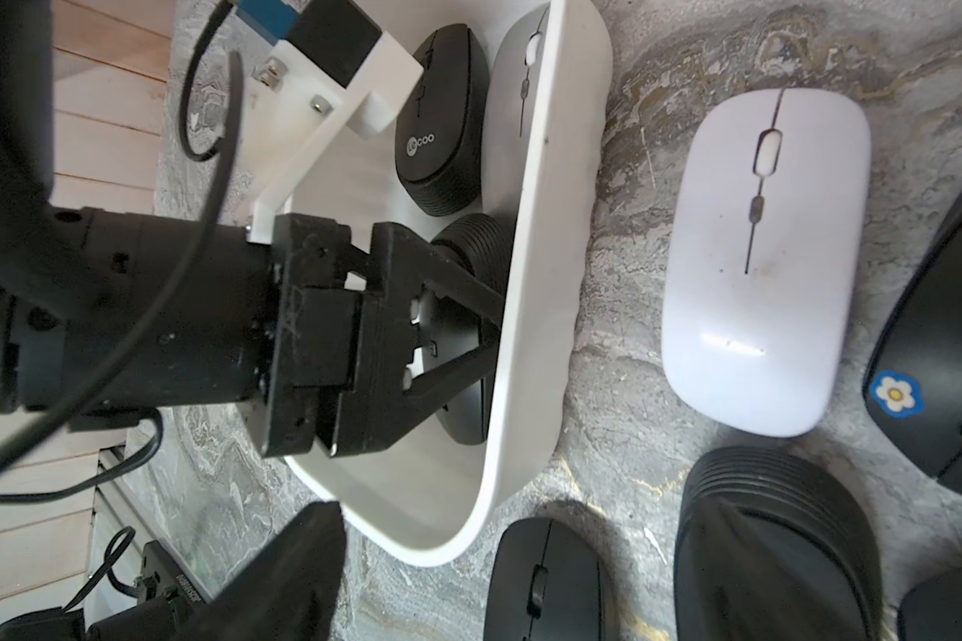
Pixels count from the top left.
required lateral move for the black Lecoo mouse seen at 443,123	left
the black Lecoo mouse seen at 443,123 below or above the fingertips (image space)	above
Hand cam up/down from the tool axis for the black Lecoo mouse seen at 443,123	up
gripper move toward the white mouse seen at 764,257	78 mm to the right, 16 mm up and 77 mm forward
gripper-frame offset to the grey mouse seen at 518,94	3 mm to the left, 49 mm up and 165 mm forward
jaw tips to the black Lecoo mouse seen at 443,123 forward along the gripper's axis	180 mm
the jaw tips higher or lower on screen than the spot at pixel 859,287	lower
